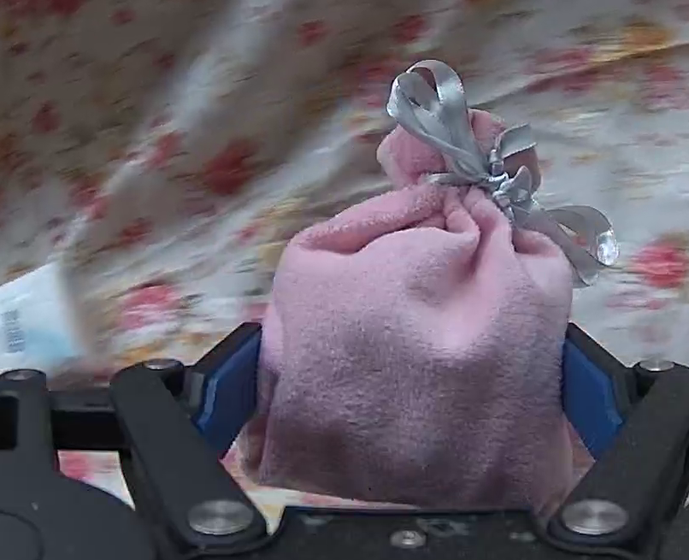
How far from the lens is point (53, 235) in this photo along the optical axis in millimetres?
309

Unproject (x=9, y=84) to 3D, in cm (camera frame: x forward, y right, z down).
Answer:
(27.7, -16.9, -8.9)

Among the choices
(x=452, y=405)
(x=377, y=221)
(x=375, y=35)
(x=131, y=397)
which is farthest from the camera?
(x=375, y=35)

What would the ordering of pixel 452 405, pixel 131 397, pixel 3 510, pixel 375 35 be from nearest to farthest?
pixel 3 510 < pixel 131 397 < pixel 452 405 < pixel 375 35

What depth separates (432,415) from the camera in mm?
114

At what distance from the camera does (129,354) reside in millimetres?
270

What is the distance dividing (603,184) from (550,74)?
0.064 meters

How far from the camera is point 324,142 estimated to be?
0.283 m

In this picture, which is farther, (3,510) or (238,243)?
(238,243)

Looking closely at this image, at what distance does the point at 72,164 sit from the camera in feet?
0.988

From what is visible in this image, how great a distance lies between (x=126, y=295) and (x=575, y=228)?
21.3 cm

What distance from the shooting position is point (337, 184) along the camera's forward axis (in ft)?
0.907

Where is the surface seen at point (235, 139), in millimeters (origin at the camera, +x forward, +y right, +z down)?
(279, -49, -61)

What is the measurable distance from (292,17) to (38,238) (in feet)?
0.575

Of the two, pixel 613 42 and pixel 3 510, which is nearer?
pixel 3 510

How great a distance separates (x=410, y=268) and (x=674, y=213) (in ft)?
0.547

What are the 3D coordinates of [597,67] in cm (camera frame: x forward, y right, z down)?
(27.5, 12.0, -9.9)

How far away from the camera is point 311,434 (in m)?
0.117

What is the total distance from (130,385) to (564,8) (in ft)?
0.888

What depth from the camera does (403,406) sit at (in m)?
0.114

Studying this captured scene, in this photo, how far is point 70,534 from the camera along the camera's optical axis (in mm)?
57

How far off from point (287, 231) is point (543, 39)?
150 millimetres

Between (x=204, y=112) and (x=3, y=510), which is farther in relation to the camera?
(x=204, y=112)
